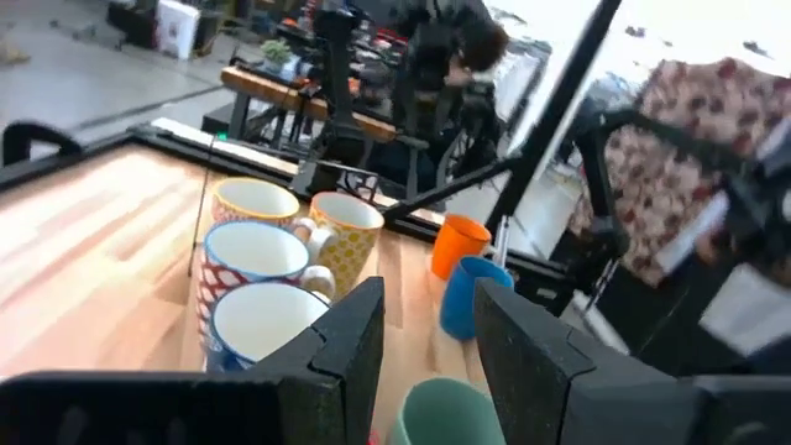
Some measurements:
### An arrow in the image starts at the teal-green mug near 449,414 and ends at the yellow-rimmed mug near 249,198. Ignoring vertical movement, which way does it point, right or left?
Left

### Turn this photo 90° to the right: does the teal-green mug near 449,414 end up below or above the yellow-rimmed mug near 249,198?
Below

